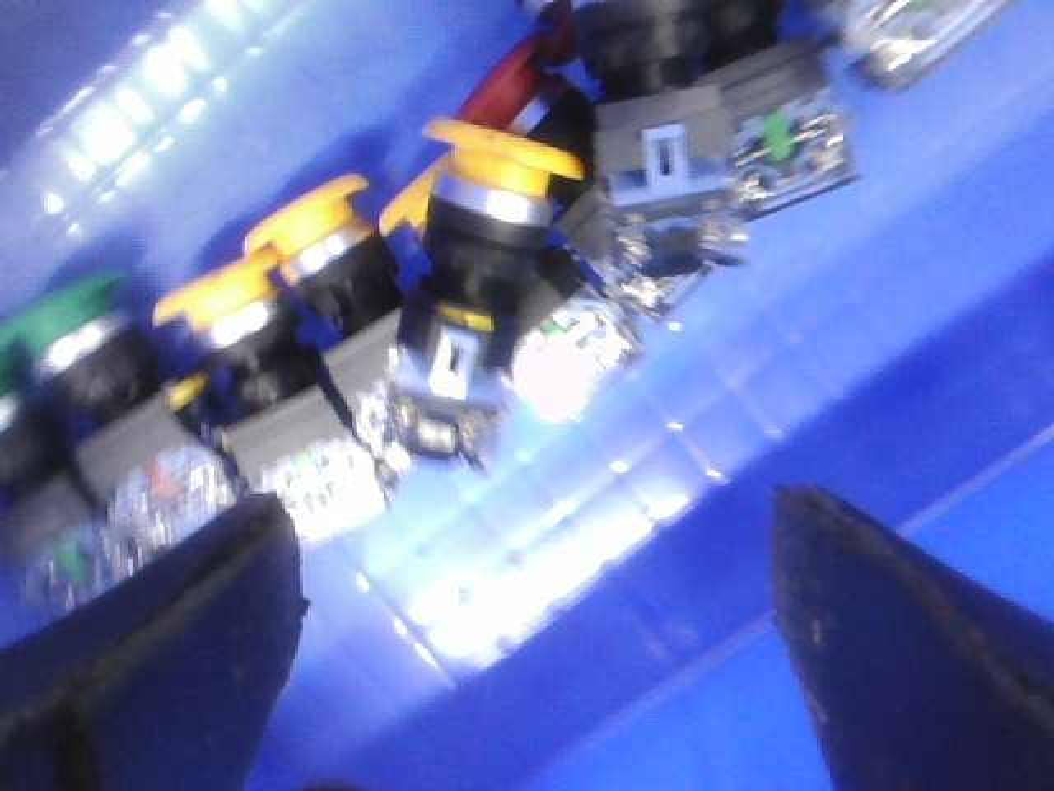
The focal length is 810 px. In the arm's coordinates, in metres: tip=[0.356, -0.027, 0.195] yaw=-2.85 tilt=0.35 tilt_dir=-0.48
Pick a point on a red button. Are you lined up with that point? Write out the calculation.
Red button: pixel (514, 76)
Going straight down, the gripper lands at: (629, 421)
Gap right in the picture ≈ -0.028 m
Gap up in the picture ≈ 0.093 m
Picture right, in the arm's axes = (cos(yaw), sin(yaw)) = (cos(-2.85), sin(-2.85)) = (-0.958, -0.287)
Picture up, in the arm's axes = (-sin(yaw), cos(yaw)) = (0.287, -0.958)
Move = gap right * picture right + gap up * picture up = -0.028 * (-0.958, -0.287) + 0.093 * (0.287, -0.958) = (0.054, -0.081) m
New position = tip + move = (0.356, -0.027) + (0.054, -0.081) = (0.410, -0.108) m
Distance to move = sqrt(0.054^2 + (-0.081)^2) = 0.097 m
Lined up (within 0.02 m)? 0.097 >= 0.02, so no
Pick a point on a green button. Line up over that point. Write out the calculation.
Green button: pixel (58, 322)
Going straight down, the gripper lands at: (629, 421)
Gap right in the picture ≈ -0.147 m
Gap up in the picture ≈ 0.026 m
Picture right, in the arm's axes = (cos(yaw), sin(yaw)) = (cos(-2.85), sin(-2.85)) = (-0.958, -0.287)
Picture up, in the arm's axes = (-sin(yaw), cos(yaw)) = (0.287, -0.958)
Move = gap right * picture right + gap up * picture up = -0.147 * (-0.958, -0.287) + 0.026 * (0.287, -0.958) = (0.148, 0.017) m
New position = tip + move = (0.356, -0.027) + (0.148, 0.017) = (0.504, -0.010) m
Distance to move = sqrt(0.148^2 + 0.017^2) = 0.149 m
Lined up to begin with (within 0.02 m)? 0.149 >= 0.02, so no
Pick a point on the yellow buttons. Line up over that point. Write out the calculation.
Yellow buttons: pixel (494, 180)
Going straight down, the gripper lands at: (629, 421)
Gap right in the picture ≈ -0.026 m
Gap up in the picture ≈ 0.065 m
Picture right, in the arm's axes = (cos(yaw), sin(yaw)) = (cos(-2.85), sin(-2.85)) = (-0.958, -0.287)
Picture up, in the arm's axes = (-sin(yaw), cos(yaw)) = (0.287, -0.958)
Move = gap right * picture right + gap up * picture up = -0.026 * (-0.958, -0.287) + 0.065 * (0.287, -0.958) = (0.044, -0.055) m
New position = tip + move = (0.356, -0.027) + (0.044, -0.055) = (0.400, -0.082) m
Distance to move = sqrt(0.044^2 + (-0.055)^2) = 0.070 m
Lined up to begin with (within 0.02 m)? 0.070 >= 0.02, so no
